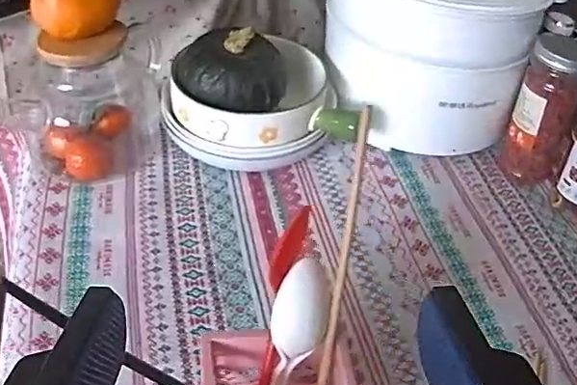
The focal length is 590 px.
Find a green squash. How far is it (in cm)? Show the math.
Position in the image: (231, 68)
Endpoints: (173, 69), (285, 69)
Size in the image = 285 - 173 = 112 px
Real size ~ 10.6 cm
Depth = focal length * real size / size in the image = 590 * 10.6 / 112 = 55.8 cm
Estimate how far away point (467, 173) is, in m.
0.593
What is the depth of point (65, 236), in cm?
49.0
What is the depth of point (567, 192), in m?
0.528
